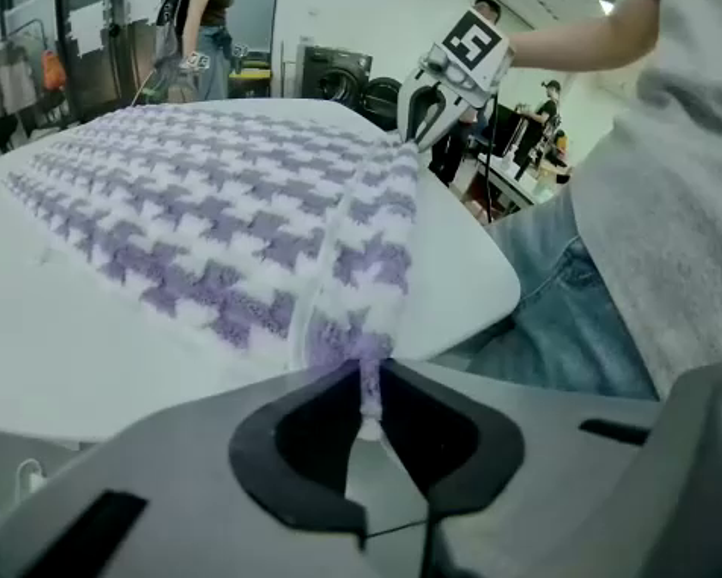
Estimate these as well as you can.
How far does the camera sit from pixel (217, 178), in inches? approximately 6.5 in
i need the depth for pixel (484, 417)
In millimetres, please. approximately 58 mm
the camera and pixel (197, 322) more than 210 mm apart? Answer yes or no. no
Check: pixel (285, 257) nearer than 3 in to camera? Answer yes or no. no
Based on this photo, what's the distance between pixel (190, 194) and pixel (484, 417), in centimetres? approximately 22.3 cm
